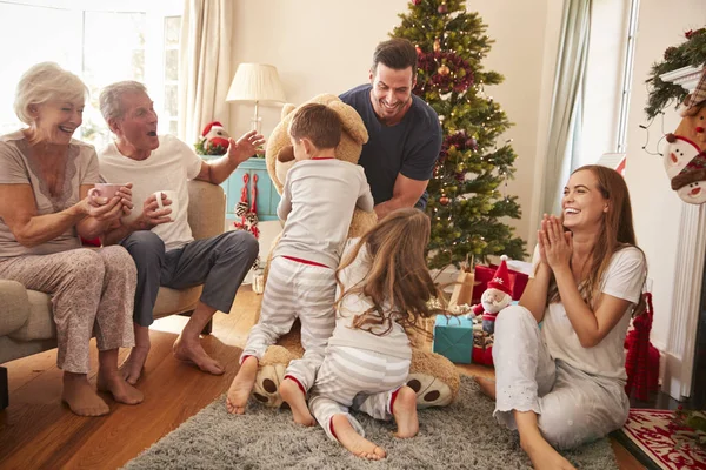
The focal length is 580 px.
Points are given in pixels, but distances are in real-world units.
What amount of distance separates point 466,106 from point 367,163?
4.52 ft

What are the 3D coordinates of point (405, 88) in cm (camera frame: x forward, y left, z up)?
(217, -19, 54)

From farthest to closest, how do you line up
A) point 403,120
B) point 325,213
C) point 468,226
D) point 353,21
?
point 353,21, point 468,226, point 403,120, point 325,213

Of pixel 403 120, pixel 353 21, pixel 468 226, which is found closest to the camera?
pixel 403 120

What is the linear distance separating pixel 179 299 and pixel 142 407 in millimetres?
512

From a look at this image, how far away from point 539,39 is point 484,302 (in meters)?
2.61

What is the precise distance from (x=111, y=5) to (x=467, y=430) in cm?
447

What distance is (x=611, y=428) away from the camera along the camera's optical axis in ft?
5.59

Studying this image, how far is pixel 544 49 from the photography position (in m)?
4.27

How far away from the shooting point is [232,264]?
7.20 ft

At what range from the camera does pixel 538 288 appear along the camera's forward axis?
183cm

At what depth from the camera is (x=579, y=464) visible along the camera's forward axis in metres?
1.56

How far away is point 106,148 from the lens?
219 cm

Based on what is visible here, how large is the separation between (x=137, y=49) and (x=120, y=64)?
0.62 ft

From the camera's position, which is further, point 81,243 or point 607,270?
point 81,243

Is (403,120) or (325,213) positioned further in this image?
(403,120)

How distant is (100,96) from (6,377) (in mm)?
996

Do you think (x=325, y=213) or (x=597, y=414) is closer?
(x=597, y=414)

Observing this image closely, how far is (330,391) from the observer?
5.54ft

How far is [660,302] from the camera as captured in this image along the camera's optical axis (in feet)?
7.62

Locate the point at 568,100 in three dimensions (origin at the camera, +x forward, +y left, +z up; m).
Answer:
(3.84, -1.42, 0.89)

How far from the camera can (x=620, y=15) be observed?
3484mm

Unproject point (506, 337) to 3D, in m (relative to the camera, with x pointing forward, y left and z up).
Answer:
(1.66, -0.44, -0.29)
